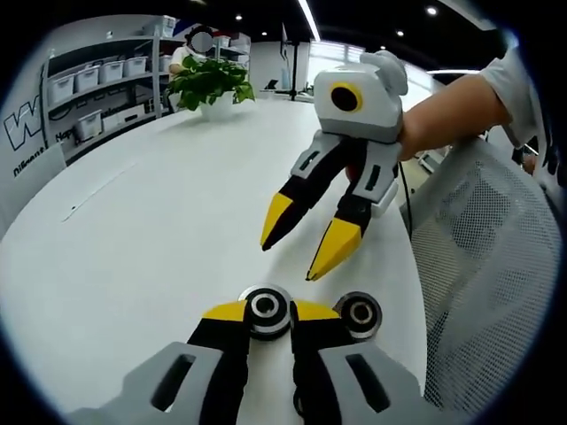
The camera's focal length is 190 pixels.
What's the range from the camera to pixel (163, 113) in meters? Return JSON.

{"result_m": 1.828}

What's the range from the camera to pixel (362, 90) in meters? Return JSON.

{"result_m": 0.104}

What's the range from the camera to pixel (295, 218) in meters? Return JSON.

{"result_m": 0.155}

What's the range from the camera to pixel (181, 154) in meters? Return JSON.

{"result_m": 0.372}

